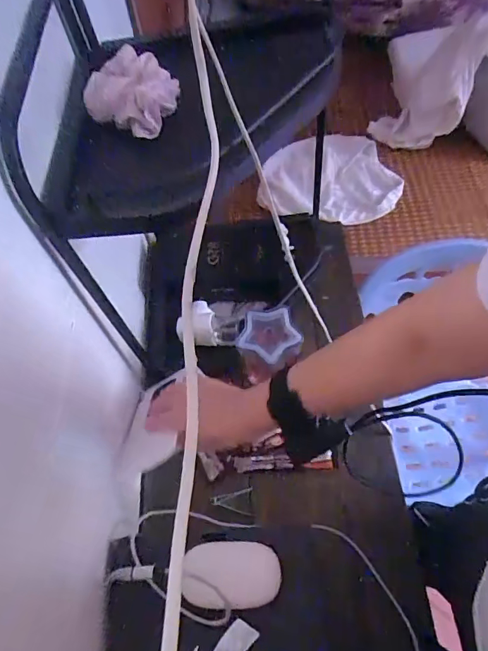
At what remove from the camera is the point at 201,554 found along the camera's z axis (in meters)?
0.43

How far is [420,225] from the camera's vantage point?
4.087ft

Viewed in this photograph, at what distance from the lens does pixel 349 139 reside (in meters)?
1.22

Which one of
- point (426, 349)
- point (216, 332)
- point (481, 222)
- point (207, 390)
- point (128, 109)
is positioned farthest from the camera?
point (481, 222)

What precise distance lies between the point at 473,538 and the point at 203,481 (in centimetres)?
34.4

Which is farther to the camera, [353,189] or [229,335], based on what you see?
[353,189]

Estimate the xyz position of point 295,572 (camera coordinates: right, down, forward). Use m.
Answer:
(0.061, 0.291, 0.524)

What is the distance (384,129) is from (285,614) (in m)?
1.17

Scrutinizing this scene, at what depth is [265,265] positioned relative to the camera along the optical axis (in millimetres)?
685

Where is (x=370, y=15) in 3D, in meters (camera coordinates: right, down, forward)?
(0.382, -0.936, 1.345)

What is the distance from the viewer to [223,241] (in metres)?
0.67

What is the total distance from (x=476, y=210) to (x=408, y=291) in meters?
0.57

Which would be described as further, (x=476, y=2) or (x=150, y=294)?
(x=476, y=2)

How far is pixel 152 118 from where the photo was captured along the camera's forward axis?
1.390 ft

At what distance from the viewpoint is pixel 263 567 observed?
429 mm

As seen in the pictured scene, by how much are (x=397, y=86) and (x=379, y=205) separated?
30.8cm

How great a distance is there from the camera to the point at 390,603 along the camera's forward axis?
0.50 m

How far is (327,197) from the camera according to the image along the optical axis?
3.730ft

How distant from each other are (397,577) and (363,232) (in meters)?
0.80

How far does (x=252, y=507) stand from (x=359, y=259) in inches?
25.64

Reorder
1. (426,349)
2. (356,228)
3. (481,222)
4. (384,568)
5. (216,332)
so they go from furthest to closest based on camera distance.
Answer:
1. (481,222)
2. (356,228)
3. (216,332)
4. (384,568)
5. (426,349)

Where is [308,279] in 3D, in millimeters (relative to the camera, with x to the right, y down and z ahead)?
(107, -76, 742)

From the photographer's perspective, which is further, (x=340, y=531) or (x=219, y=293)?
(x=219, y=293)
